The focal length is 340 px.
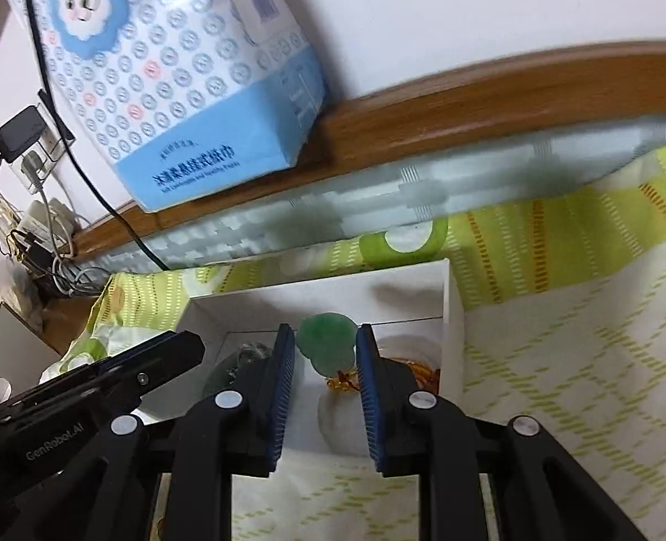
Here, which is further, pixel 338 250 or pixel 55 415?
pixel 338 250

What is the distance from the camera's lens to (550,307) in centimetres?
15.4

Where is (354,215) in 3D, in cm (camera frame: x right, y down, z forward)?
(1.9, -4.6, 28.5)

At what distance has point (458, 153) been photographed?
0.702 feet

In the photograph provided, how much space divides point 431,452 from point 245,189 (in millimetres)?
227

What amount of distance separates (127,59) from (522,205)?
0.252 m

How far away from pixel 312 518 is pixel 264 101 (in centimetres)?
20.8

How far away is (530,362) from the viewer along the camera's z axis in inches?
5.62

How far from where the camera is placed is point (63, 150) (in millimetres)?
327

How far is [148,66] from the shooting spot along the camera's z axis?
139 millimetres

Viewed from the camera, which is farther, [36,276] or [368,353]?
[36,276]

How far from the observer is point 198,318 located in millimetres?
237

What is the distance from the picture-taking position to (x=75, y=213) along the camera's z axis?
1.438 ft

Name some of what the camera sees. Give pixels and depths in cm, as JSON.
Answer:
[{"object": "green jade pendant", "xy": [330, 339], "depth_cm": 12.5}]

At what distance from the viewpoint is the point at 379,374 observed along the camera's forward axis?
0.091 metres

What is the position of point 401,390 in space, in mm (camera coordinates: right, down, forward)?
(18, 32, 86)

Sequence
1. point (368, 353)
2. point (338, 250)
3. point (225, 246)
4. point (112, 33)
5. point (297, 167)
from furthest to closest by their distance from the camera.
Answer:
point (225, 246), point (338, 250), point (297, 167), point (112, 33), point (368, 353)

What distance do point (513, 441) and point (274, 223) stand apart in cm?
28.5
